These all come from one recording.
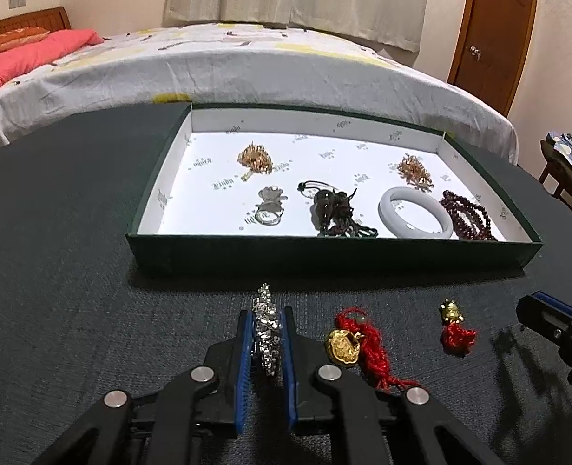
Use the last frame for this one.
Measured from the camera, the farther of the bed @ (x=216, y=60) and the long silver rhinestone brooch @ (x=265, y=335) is the bed.
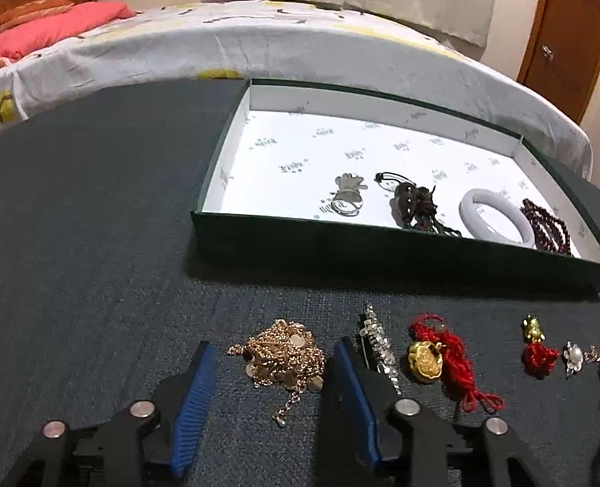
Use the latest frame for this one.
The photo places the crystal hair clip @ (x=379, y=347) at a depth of 124 millimetres.
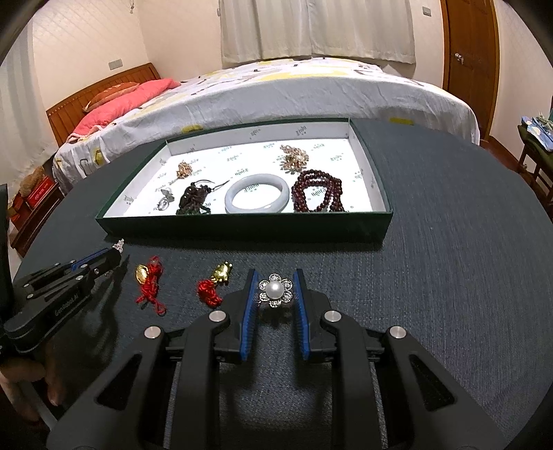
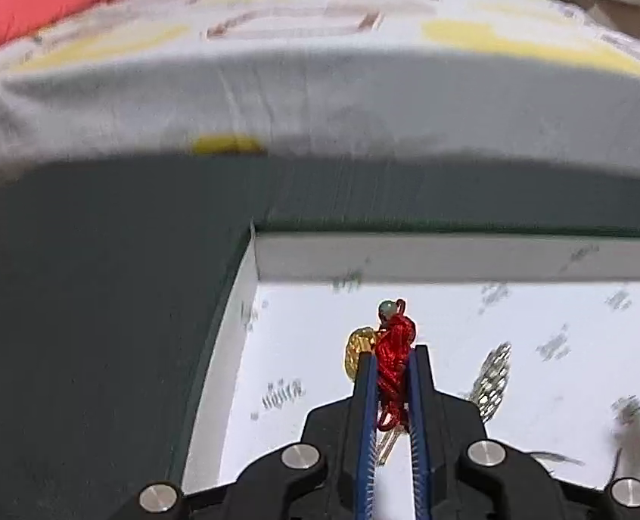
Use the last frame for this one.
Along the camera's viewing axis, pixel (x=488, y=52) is 379 millimetres out.
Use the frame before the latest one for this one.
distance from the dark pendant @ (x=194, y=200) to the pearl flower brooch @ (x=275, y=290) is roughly 162 millimetres
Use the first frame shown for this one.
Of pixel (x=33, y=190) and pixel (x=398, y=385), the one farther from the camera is pixel (x=33, y=190).
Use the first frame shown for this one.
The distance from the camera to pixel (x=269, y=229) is 192 millimetres.
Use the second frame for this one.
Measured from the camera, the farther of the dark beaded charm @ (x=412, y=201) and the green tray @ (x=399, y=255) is the dark beaded charm.
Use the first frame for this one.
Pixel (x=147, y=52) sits 473 millimetres from the camera.
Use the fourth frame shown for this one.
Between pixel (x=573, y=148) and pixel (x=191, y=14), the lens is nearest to pixel (x=573, y=148).
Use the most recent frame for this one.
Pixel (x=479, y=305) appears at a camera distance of 218 millimetres.
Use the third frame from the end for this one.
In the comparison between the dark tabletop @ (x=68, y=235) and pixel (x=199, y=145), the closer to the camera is the dark tabletop @ (x=68, y=235).
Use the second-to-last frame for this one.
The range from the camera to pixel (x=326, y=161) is 258 millimetres.
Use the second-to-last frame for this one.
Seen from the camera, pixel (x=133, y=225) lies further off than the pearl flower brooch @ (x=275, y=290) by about 78 millimetres.
